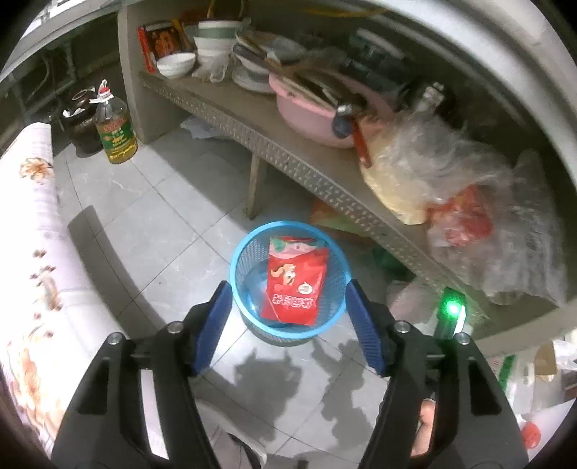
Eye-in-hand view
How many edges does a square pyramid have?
8 edges
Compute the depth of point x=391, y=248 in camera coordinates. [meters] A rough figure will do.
0.39 m
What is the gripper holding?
nothing
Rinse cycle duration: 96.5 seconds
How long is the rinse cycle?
96.5 seconds
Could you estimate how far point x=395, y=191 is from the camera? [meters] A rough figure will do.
0.34 m
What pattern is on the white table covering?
floral
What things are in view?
blue basin, red packet, metal shelf, pink basin, bowls, utensils, plastic bags, bottle, table
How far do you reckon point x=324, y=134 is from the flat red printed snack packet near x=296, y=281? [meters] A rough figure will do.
0.33 m
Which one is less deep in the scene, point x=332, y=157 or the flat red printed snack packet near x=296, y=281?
Point x=332, y=157
